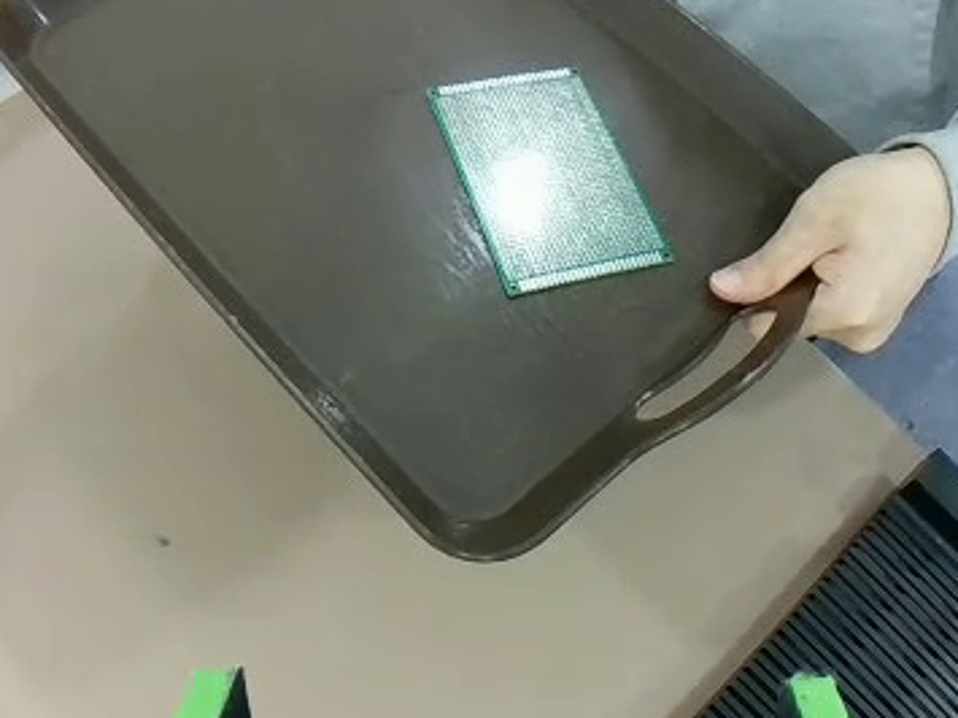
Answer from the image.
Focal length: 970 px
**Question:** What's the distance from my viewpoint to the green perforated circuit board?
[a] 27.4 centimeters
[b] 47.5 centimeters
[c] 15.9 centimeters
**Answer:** b

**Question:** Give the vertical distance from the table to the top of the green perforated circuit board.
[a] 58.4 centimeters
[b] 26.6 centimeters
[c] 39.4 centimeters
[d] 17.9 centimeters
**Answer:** d

